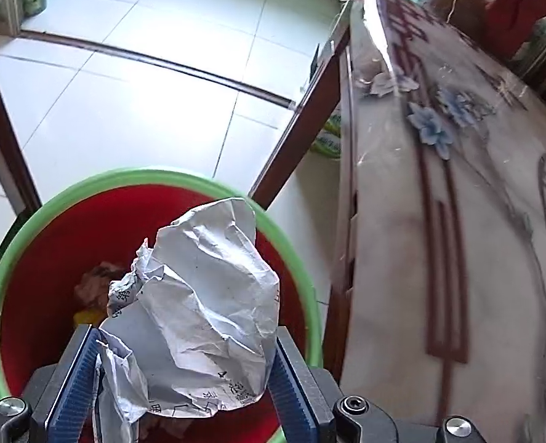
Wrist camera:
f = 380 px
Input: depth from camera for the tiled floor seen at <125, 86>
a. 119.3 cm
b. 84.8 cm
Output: a. 119.3 cm
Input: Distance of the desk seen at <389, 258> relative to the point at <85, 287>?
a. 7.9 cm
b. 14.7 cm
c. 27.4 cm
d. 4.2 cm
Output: c. 27.4 cm
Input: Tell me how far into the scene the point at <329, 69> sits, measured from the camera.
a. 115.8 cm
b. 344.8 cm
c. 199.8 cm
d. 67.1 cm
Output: d. 67.1 cm
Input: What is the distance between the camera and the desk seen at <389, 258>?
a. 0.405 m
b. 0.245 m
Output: b. 0.245 m
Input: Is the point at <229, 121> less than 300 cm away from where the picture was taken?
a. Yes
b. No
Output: a. Yes
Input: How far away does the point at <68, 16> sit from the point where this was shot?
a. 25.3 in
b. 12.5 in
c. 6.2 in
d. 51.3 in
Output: d. 51.3 in
